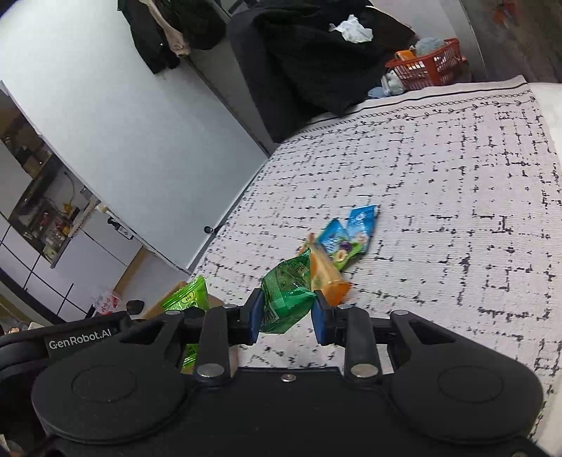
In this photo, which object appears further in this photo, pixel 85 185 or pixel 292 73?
pixel 85 185

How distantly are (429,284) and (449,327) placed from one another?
4.9cm

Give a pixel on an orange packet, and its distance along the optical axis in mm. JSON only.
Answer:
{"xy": [324, 276], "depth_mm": 275}

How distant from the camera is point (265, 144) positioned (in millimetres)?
1661

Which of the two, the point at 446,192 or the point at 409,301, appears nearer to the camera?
the point at 409,301

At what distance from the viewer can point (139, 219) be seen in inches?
49.29

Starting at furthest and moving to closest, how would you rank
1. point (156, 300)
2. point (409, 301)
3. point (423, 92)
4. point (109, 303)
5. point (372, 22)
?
1. point (109, 303)
2. point (156, 300)
3. point (372, 22)
4. point (423, 92)
5. point (409, 301)

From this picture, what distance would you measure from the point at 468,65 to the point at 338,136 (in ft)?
1.26

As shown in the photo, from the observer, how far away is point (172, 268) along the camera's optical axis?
1.66m

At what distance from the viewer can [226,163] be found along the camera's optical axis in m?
1.56

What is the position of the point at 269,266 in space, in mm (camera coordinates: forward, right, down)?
(398, -29, 53)

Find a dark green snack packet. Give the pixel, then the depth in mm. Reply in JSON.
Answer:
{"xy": [286, 299], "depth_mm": 130}

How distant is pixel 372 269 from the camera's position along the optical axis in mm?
277

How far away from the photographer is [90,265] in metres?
1.97

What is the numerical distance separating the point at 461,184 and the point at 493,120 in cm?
14.2

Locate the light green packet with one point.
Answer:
(185, 297)

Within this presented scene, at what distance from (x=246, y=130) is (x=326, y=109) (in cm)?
121.0

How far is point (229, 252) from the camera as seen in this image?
49.5cm

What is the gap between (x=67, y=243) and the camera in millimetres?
1807

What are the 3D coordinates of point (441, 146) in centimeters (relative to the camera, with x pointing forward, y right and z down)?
(31.5, 21.9, -12.2)
